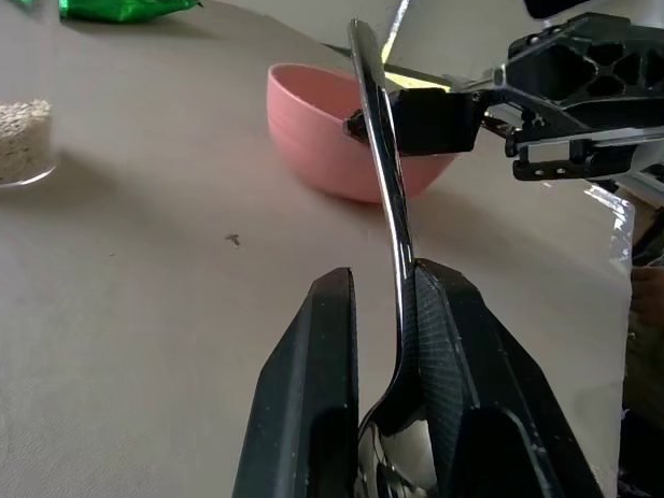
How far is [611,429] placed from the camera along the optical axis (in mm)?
183

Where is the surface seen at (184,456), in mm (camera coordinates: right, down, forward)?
(-43, 61, 124)

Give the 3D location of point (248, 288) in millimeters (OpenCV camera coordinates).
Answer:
(-37, 18, 189)

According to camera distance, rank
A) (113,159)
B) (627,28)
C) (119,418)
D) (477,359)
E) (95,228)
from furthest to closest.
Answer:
(113,159), (95,228), (119,418), (627,28), (477,359)

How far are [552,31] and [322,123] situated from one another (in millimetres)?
134

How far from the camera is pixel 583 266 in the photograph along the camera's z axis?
1.071 ft

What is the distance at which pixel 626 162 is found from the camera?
0.155 metres

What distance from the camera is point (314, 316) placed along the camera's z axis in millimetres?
72

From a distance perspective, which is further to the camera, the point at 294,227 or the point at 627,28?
the point at 294,227

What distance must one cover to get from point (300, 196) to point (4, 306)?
165 mm

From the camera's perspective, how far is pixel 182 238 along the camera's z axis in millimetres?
202

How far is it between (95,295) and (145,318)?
0.022 metres

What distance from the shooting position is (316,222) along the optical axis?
25.1 centimetres

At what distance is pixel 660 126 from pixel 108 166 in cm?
24.0

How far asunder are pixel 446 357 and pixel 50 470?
110 mm

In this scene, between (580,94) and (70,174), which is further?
(70,174)

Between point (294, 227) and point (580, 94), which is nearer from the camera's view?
point (580, 94)

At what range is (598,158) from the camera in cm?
15.2

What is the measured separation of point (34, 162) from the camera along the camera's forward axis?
190mm

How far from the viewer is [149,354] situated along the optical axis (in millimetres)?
147

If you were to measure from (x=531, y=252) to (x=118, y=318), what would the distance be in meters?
0.277

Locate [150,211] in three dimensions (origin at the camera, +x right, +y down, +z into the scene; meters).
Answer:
(-0.090, -0.019, 0.210)

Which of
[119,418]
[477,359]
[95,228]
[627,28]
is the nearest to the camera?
[477,359]
